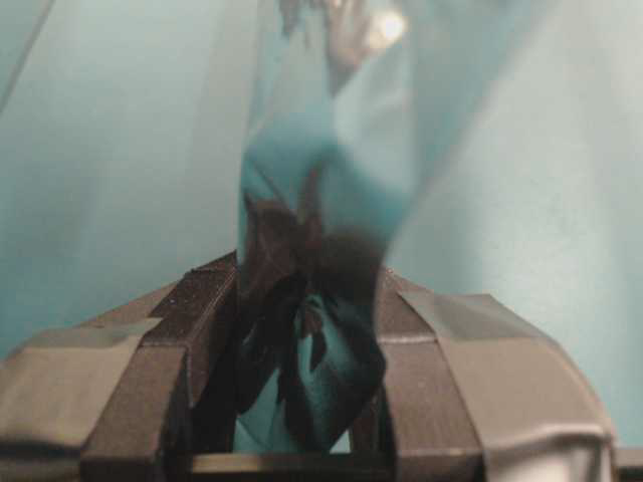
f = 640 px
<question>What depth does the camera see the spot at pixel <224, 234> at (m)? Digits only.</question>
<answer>0.176</answer>
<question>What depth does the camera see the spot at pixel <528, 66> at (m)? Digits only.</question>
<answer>0.212</answer>
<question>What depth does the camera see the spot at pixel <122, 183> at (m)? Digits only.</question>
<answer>0.190</answer>
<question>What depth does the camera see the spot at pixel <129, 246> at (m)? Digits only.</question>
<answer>0.177</answer>
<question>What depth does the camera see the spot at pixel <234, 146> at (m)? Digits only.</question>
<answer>0.194</answer>
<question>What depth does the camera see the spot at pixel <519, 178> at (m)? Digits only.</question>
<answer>0.186</answer>
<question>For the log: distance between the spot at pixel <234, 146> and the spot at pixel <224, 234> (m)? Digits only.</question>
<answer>0.032</answer>
